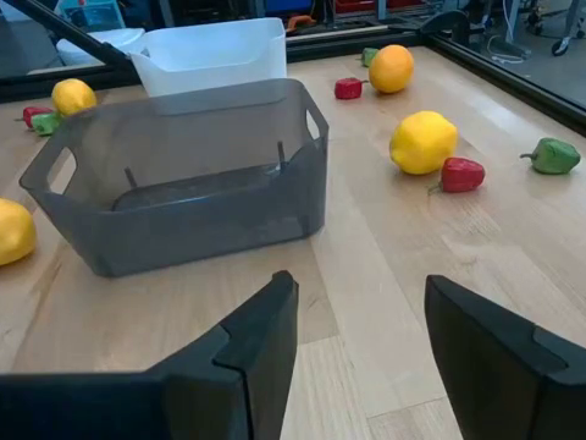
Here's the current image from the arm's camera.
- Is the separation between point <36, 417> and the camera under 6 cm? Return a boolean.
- True
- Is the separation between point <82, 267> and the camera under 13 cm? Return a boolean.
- False
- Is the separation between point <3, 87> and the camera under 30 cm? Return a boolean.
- False
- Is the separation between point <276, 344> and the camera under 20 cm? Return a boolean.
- True
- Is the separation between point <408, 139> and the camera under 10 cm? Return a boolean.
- False
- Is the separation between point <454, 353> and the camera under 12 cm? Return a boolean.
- True
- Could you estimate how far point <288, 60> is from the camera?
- 67.7 cm from the camera.
